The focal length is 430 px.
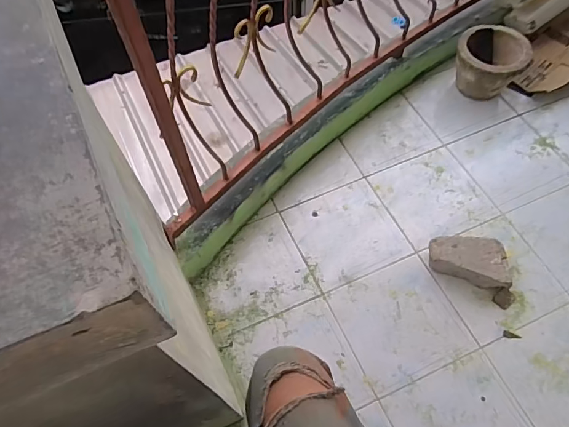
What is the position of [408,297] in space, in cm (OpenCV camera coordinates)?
(33.5, 22.8, 112.8)

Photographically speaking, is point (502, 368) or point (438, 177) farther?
point (438, 177)

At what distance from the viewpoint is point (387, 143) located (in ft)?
4.684

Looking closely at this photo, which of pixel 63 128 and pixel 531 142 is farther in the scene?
pixel 531 142

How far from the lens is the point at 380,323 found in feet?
3.581

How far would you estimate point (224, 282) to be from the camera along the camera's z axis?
1166 mm

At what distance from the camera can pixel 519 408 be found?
98.2 centimetres

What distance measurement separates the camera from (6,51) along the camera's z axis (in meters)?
0.263

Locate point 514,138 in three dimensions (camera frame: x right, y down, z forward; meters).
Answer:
(0.744, -0.239, 1.391)

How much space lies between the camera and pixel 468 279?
1.102 metres

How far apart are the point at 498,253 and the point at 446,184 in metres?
0.289

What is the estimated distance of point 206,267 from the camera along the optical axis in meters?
1.191

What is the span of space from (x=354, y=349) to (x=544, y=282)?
0.551m

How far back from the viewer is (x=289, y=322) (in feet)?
3.621

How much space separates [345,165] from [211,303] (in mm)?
598

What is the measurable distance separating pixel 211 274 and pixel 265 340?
9.52 inches

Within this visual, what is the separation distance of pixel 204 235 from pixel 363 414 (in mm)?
591

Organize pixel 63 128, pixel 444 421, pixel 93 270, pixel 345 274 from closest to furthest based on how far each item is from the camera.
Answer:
pixel 93 270 < pixel 63 128 < pixel 444 421 < pixel 345 274

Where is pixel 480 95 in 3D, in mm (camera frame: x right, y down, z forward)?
(655, -389, 1452)

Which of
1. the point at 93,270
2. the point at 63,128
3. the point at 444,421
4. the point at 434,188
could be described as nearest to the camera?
the point at 93,270

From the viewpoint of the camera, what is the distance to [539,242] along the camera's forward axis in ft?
3.879

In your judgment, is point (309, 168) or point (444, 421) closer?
point (444, 421)

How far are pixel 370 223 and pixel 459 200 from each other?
279 millimetres
